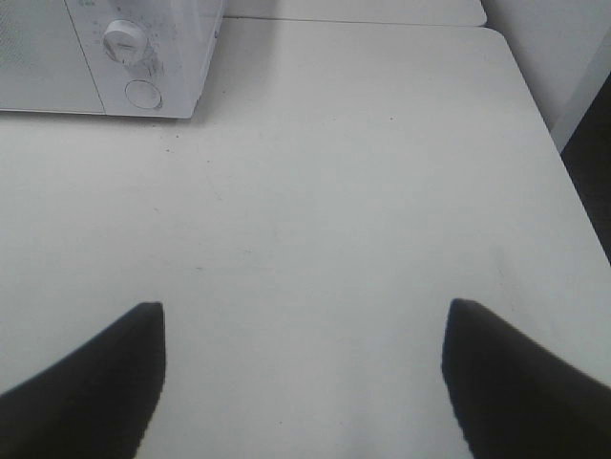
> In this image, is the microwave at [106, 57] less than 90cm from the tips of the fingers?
Yes.
